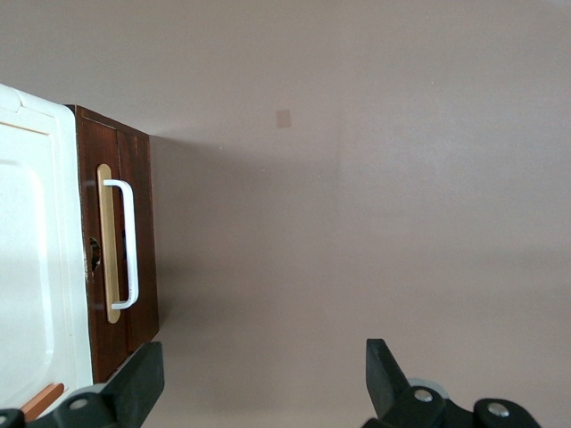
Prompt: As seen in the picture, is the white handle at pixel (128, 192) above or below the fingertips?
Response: Above.

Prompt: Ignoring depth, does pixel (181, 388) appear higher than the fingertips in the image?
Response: No.

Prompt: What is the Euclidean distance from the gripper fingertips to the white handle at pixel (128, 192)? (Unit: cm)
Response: 35 cm.

